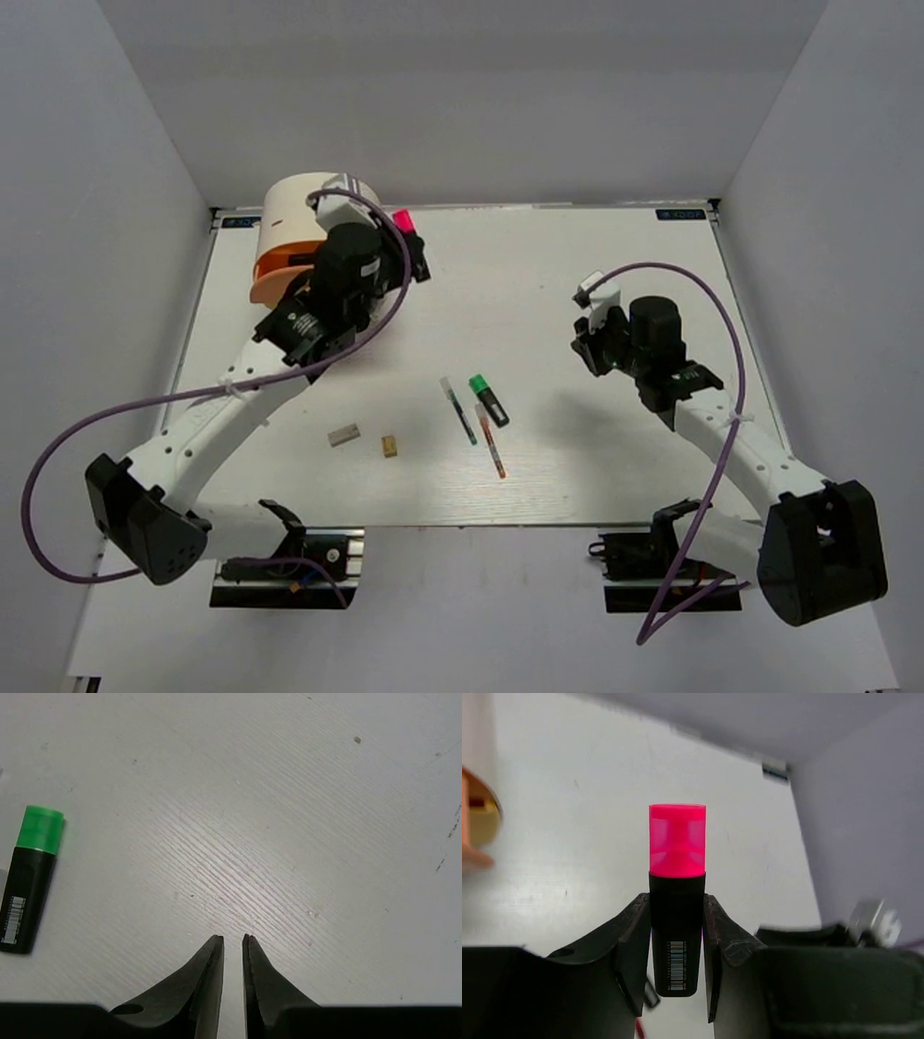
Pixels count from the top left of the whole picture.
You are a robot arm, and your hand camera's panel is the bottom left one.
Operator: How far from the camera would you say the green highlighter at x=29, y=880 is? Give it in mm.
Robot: approximately 250 mm
